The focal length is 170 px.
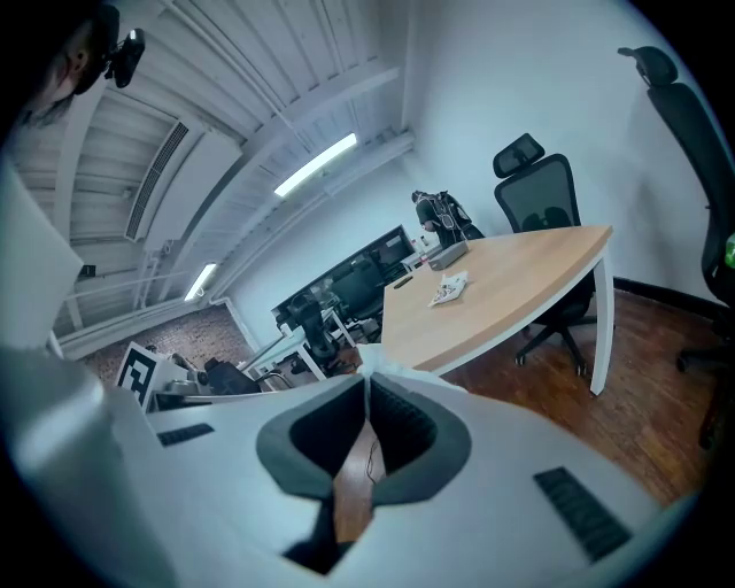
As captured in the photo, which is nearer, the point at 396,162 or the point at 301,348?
the point at 301,348

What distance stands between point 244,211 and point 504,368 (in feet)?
12.90

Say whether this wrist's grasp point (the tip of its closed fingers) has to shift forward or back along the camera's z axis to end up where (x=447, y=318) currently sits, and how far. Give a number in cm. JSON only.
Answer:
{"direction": "forward", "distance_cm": 34.1}

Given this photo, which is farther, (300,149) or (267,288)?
(267,288)

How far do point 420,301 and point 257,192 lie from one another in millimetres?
3094

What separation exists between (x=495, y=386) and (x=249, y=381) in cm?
200.0

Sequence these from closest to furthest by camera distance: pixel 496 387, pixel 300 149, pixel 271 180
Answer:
pixel 496 387 → pixel 300 149 → pixel 271 180

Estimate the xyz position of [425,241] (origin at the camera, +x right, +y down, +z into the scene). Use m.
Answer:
(1.098, -0.911, 3.105)

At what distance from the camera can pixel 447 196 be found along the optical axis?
163.6 centimetres

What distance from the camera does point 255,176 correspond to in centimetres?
203.4

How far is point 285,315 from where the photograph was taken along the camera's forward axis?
3568mm

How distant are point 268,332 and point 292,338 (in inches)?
101.78

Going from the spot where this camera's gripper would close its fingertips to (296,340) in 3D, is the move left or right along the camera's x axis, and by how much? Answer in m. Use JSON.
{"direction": "left", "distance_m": 0.727}

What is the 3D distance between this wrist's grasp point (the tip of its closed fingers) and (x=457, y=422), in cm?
6.9

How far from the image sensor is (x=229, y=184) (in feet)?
4.96

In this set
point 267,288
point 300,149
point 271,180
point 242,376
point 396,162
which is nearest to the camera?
point 242,376

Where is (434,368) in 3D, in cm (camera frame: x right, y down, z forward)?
(14.7, 17.0, 34.6)

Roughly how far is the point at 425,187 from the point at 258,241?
3251 mm

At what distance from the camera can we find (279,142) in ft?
4.80

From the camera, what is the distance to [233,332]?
3809 millimetres

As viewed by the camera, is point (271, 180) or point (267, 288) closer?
point (271, 180)

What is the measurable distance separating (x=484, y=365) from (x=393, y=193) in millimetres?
3201

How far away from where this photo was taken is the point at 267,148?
56.49 inches

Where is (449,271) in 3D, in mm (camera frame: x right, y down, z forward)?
(422, -95, 835)

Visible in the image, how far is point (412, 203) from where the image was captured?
10.206ft

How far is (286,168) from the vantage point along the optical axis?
7.494ft

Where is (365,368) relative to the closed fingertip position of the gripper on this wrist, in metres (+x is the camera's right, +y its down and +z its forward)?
(0.006, -0.001, 0.004)
